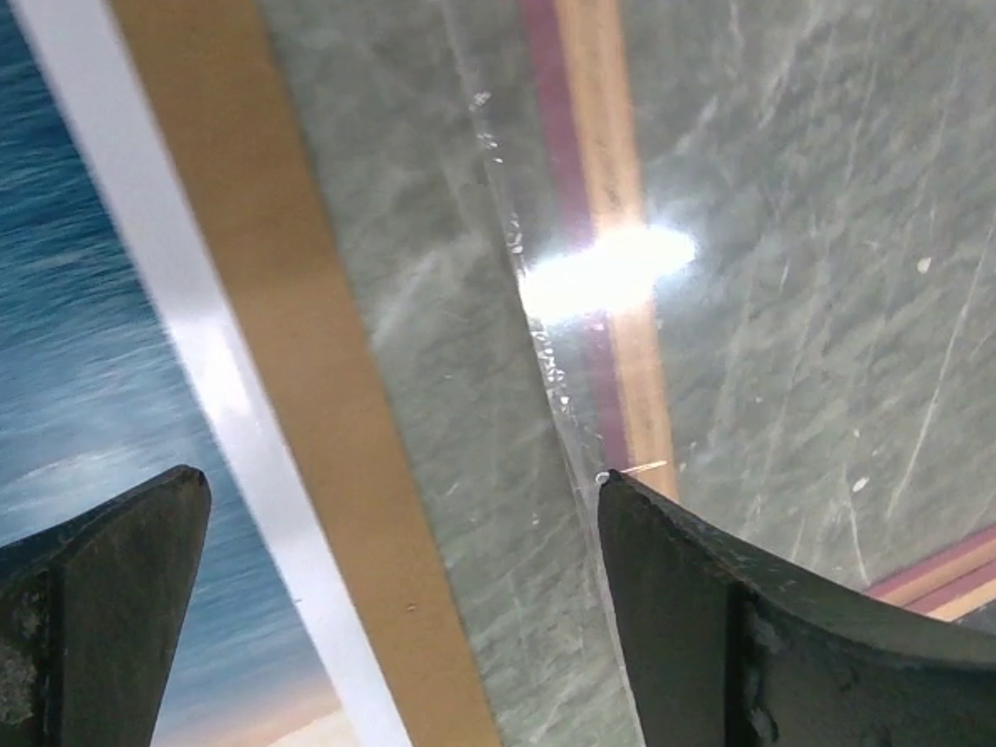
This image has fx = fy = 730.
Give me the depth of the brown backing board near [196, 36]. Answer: approximately 15.5cm
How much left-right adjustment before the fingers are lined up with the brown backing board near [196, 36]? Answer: left by 4.5cm
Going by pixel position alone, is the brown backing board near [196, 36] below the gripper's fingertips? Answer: no
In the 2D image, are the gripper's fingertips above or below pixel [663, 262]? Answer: below
